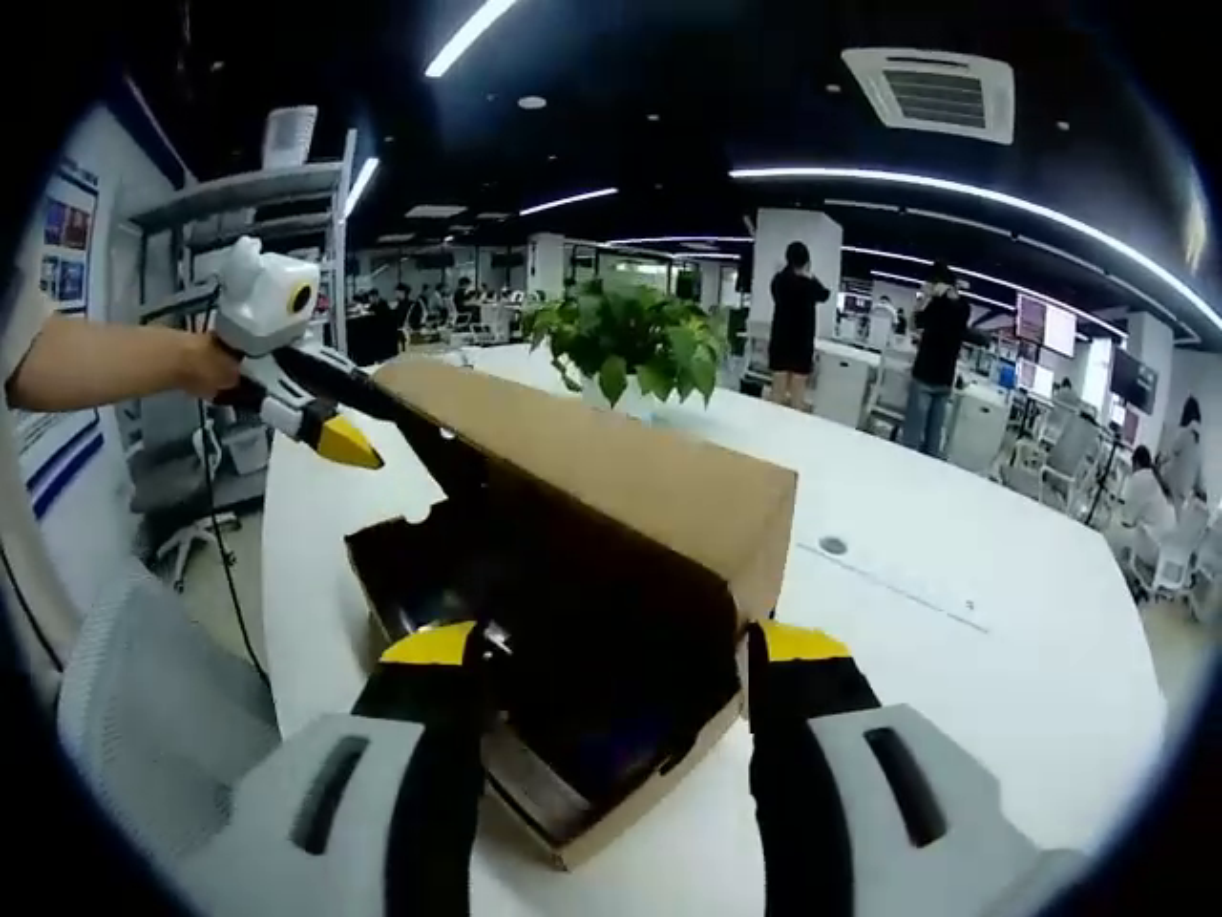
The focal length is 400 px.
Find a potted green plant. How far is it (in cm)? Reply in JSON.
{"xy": [638, 342], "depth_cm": 65.2}
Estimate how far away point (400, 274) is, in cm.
544.3
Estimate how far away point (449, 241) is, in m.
5.605
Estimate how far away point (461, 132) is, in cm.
279.1
